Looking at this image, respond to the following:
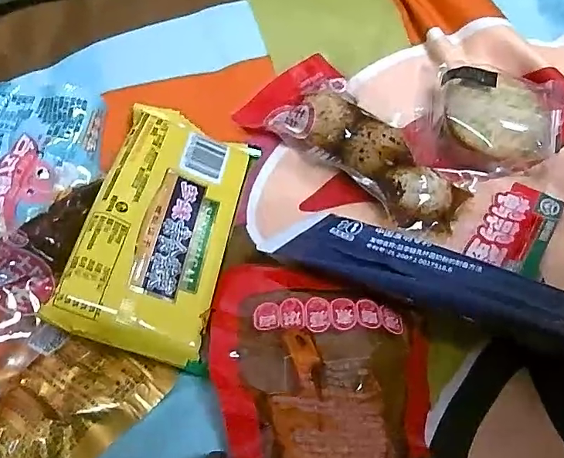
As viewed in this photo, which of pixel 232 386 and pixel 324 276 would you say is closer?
pixel 232 386

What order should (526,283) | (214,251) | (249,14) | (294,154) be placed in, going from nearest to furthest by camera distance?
(526,283) < (214,251) < (294,154) < (249,14)

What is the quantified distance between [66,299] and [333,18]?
0.646ft

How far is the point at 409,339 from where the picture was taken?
0.19 metres

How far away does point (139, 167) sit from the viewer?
0.21 metres

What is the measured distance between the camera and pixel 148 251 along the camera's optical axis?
7.46 inches

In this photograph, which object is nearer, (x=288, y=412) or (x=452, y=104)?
(x=288, y=412)

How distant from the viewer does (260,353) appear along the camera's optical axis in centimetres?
17.8

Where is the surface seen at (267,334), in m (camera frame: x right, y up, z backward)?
(-0.005, -0.034, -0.185)

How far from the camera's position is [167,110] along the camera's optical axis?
234 mm

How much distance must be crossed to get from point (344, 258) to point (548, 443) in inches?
3.70

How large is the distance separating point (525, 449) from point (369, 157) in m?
0.13

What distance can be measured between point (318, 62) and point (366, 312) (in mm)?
135

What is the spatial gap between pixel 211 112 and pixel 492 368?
0.519 ft

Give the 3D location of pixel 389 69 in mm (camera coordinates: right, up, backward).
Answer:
(51, 80, -276)

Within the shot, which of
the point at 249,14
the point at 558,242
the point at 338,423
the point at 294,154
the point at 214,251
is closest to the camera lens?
the point at 338,423

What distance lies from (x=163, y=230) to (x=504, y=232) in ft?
0.45

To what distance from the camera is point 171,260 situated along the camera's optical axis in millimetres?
191

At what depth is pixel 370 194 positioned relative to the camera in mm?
242

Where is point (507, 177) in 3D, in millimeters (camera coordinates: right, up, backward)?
(101, 26, -248)

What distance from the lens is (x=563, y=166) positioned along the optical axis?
24.7cm

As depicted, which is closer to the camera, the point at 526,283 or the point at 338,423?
the point at 338,423

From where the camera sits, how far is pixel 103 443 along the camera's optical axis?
0.16 m
